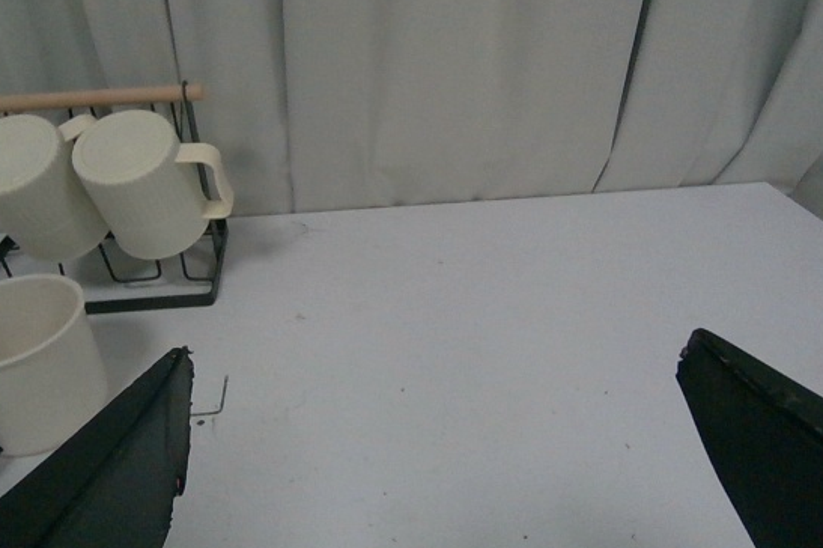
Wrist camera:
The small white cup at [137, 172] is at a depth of 16.8 inches.
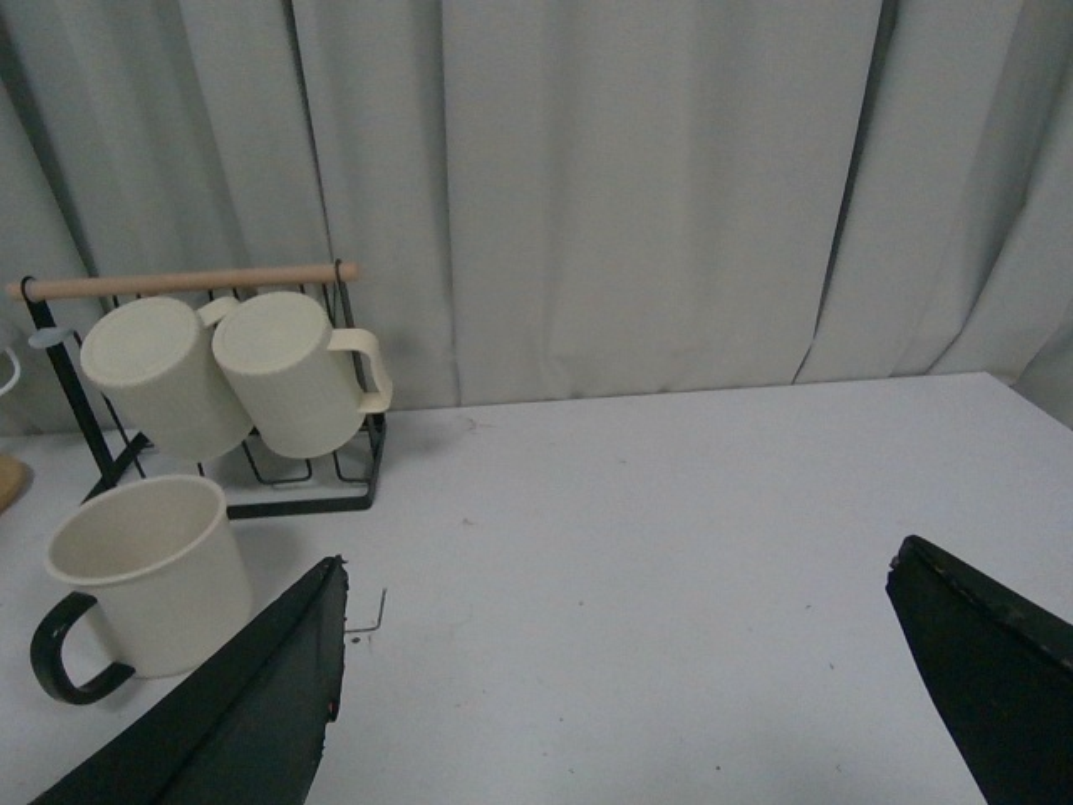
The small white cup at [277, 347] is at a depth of 16.9 inches.
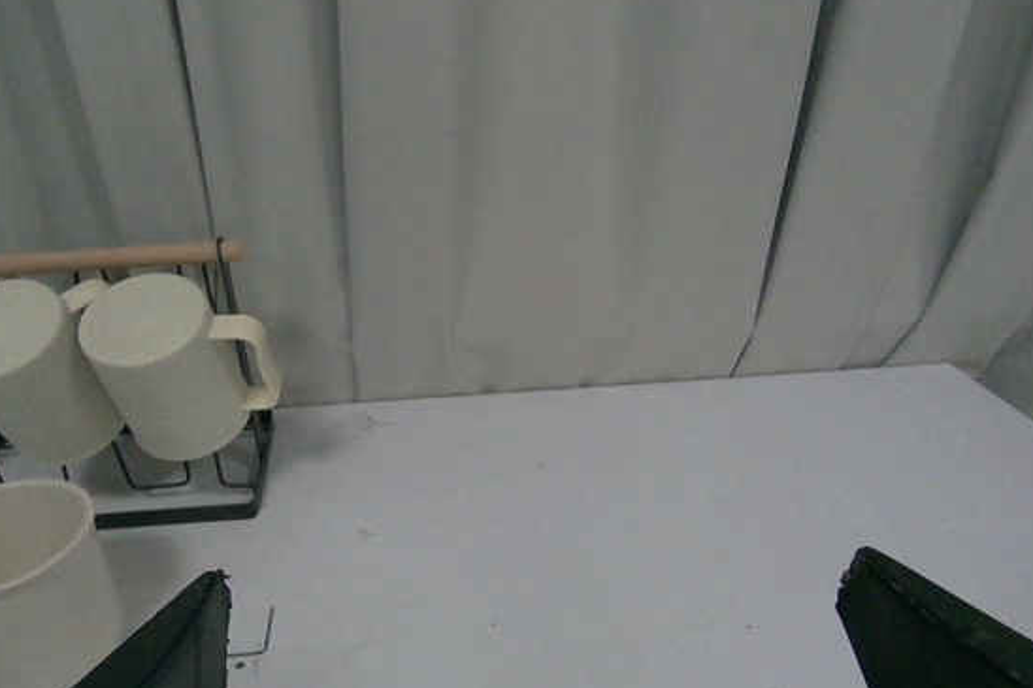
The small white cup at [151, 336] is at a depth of 16.9 inches.
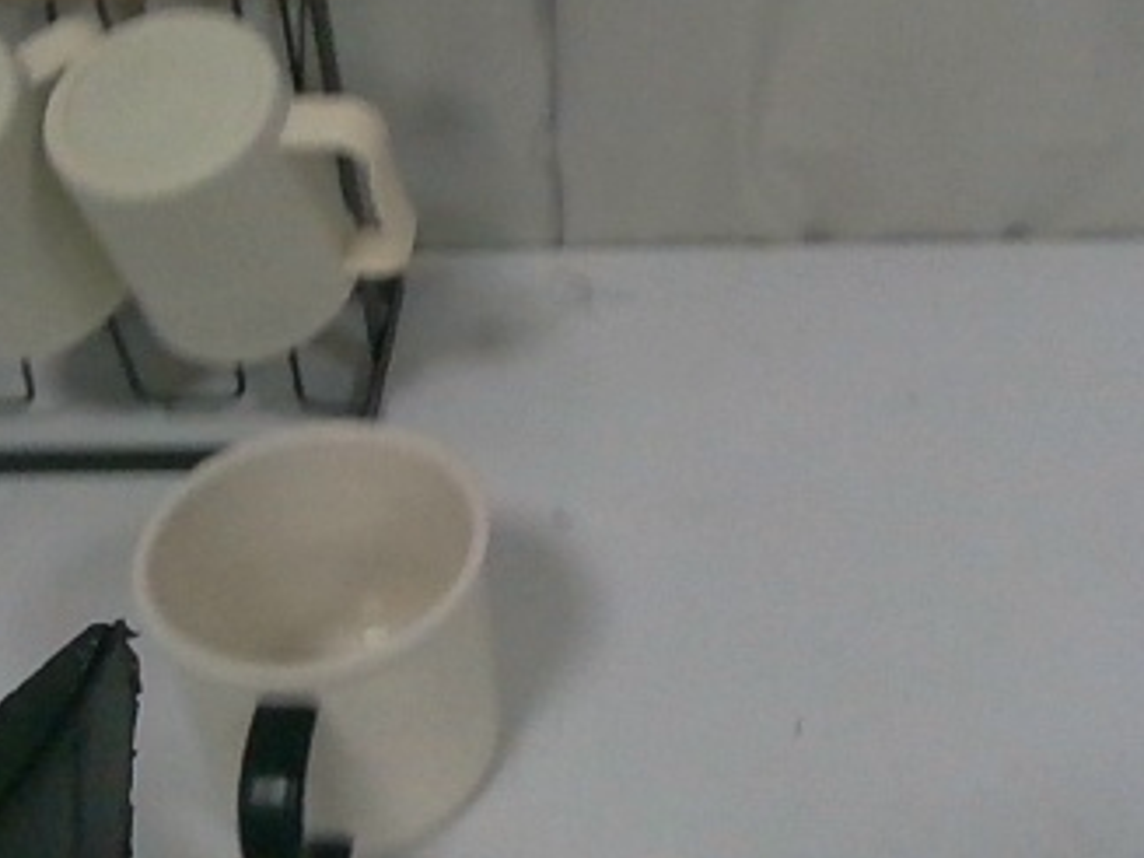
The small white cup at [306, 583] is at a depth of 17.3 inches.
